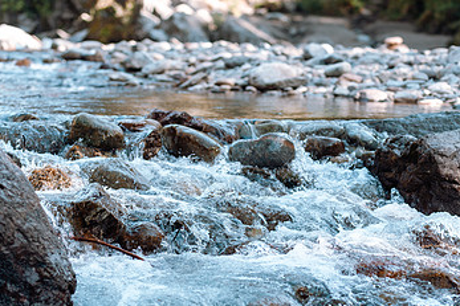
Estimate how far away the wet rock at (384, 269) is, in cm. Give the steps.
Edge pixels: (355, 268), (406, 272)
Physical span ≈ 30.2 cm
Span in pixels = √((406 - 355)² + (272 - 268)²) = 51 px
Focal length ≈ 590 px
Distance = focal length × physical span / span in pixels = 590 × 30.2 / 51 = 349.4 cm
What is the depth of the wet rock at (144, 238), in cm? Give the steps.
Edge pixels: (119, 238), (164, 238)
Physical span ≈ 28.4 cm
Span in pixels = 164 - 119 = 45 px
Distance = focal length × physical span / span in pixels = 590 × 28.4 / 45 = 372.4 cm
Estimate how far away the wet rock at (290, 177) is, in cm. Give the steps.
Edge pixels: (278, 168), (299, 186)
Physical span ≈ 25.2 cm
Span in pixels = √((299 - 278)² + (186 - 168)²) = 28 px
Distance = focal length × physical span / span in pixels = 590 × 25.2 / 28 = 531.0 cm
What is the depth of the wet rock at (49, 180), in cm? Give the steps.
Edge pixels: (28, 179), (71, 177)
Physical span ≈ 31.9 cm
Span in pixels = √((71 - 28)² + (179 - 177)²) = 43 px
Distance = focal length × physical span / span in pixels = 590 × 31.9 / 43 = 437.7 cm
